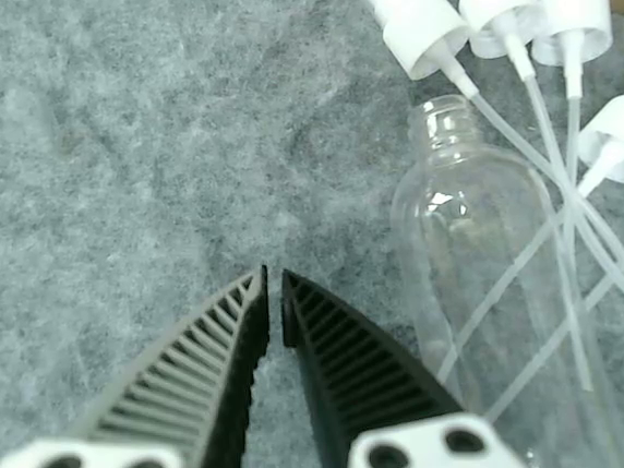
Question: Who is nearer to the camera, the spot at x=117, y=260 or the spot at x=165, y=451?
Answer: The spot at x=165, y=451.

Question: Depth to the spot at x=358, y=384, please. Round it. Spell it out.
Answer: Nine centimetres.

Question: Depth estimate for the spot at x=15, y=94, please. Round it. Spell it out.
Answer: Seventeen centimetres.

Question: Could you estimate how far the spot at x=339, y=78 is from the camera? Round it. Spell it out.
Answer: Sixteen centimetres.

